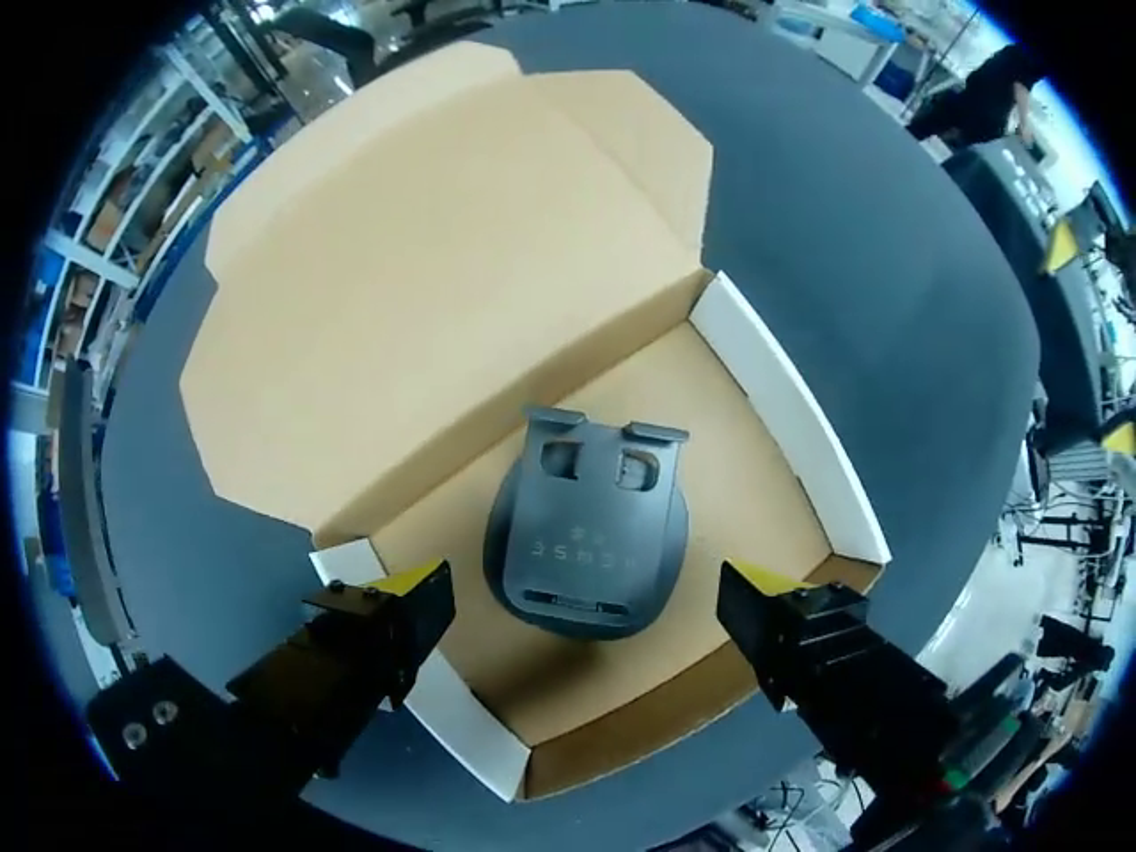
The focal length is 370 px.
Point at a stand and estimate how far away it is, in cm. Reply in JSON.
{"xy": [586, 542], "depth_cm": 14.5}
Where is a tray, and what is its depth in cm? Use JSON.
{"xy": [794, 446], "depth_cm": 15.3}
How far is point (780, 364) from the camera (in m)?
0.14
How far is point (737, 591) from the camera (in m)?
0.10
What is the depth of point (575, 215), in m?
0.13
